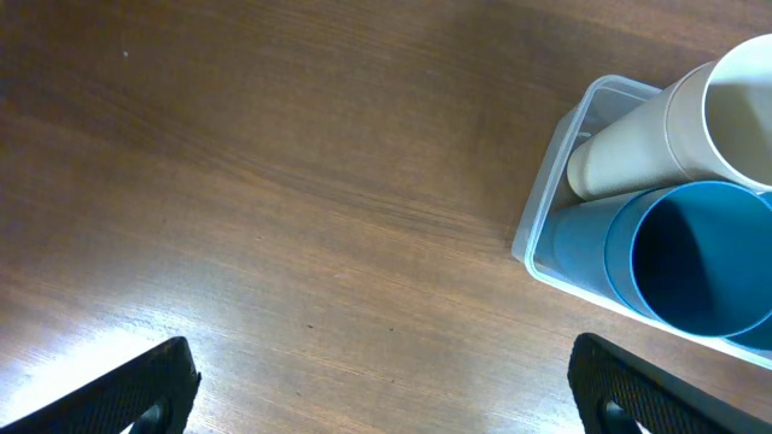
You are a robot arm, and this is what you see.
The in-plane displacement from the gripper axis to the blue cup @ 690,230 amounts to 0.219 metres to the right and 0.059 metres down.
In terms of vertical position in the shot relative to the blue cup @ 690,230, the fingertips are further down.
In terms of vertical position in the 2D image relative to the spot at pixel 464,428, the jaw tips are further up.
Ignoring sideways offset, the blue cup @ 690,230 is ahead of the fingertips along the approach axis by 0.176 metres.
